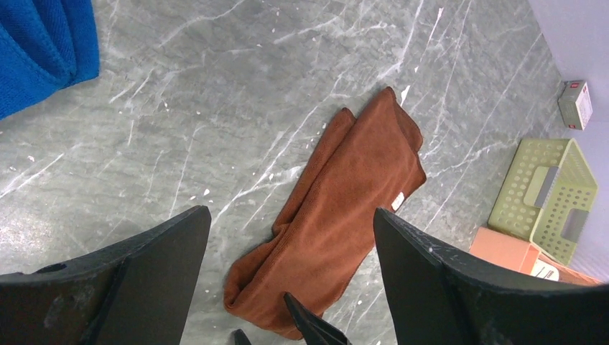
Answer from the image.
Pushing the blue towel at (49, 49) to the brown towel at (362, 169) moves it, in depth from the camera, farther
The photo shows the brown towel at (362, 169), relative to the blue towel at (49, 49), on the right.
In this shot, the vertical image direction of the blue towel at (49, 49) with respect to the brown towel at (362, 169) is up.
